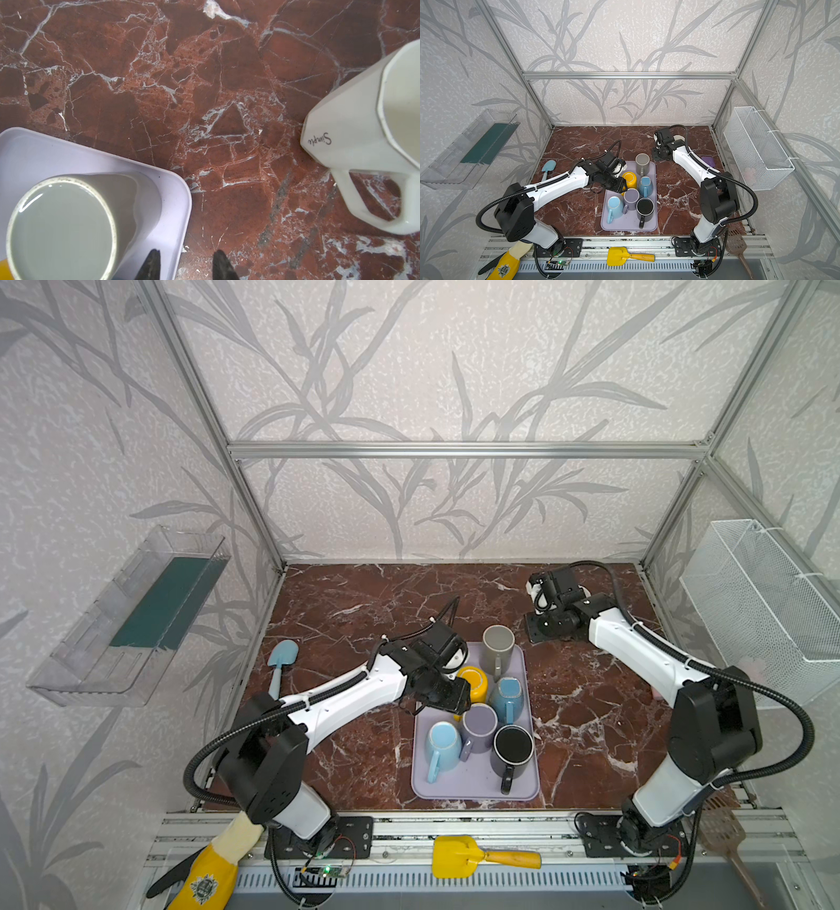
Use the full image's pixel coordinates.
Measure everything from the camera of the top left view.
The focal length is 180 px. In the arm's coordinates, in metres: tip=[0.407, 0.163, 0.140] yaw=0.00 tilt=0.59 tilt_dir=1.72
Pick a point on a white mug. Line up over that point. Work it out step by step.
White mug: pixel (379, 132)
Spot straight below the gripper: (192, 211)
Gap right in the image ≈ 0.119 m
Gap up in the image ≈ 0.065 m
Image right, in the arm's axes = (cos(yaw), sin(yaw)) = (cos(0.00), sin(0.00)) = (1.000, 0.000)
Image up, in the arm's axes = (-sin(yaw), cos(yaw)) = (0.000, 1.000)
Move = gap right × image right + gap up × image up = 0.119 × (1.000, 0.000) + 0.065 × (0.000, 1.000) = (0.119, 0.065) m
Goal = tip + move = (0.407, 0.163) + (0.119, 0.065) = (0.526, 0.228) m
Distance to move = √(0.119² + 0.065²) = 0.136 m
Lined up before the move (within 0.02 m)? 0.136 ≥ 0.02, so no
